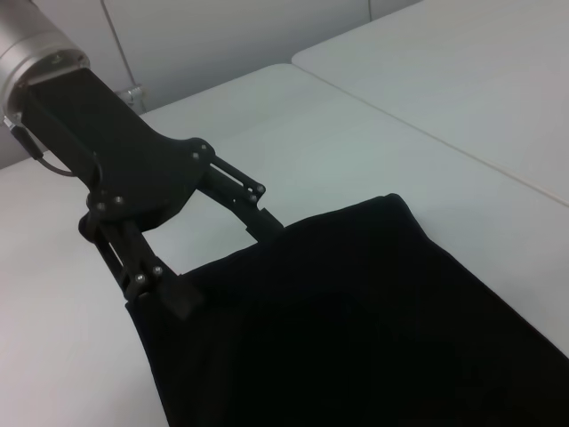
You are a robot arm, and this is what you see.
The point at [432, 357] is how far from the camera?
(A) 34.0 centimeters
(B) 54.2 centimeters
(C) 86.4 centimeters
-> A
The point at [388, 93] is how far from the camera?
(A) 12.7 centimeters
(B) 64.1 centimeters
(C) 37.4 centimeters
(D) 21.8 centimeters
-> B
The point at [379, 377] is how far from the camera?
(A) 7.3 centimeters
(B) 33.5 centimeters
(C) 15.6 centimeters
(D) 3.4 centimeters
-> B
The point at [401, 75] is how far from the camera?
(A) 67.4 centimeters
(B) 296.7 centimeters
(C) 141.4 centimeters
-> A
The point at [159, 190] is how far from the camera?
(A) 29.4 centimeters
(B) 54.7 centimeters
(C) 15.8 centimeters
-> A
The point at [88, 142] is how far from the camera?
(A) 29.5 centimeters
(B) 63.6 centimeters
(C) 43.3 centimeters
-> A
